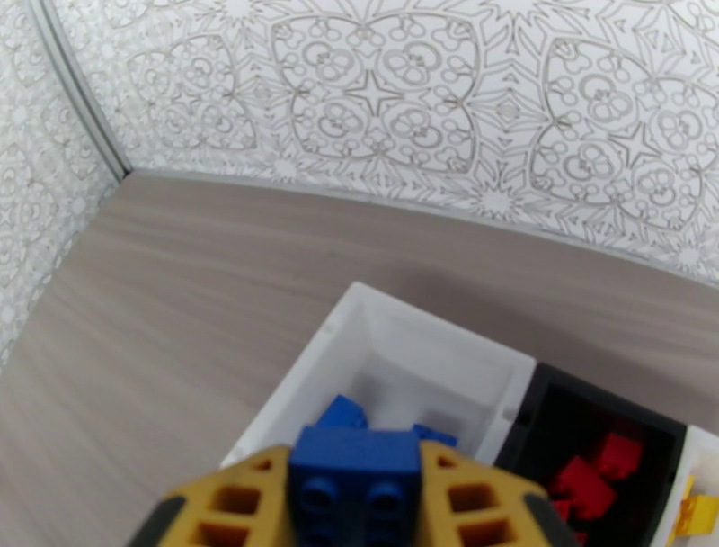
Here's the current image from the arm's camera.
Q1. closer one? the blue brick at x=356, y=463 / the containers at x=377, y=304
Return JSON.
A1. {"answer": "blue brick"}

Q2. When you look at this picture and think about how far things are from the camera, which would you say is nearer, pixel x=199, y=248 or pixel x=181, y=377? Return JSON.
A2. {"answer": "pixel x=181, y=377"}

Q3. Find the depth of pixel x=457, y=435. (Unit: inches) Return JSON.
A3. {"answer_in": 9.3}

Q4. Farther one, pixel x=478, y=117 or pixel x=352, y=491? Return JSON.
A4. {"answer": "pixel x=478, y=117"}

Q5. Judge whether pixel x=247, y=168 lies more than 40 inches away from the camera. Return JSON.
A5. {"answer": false}

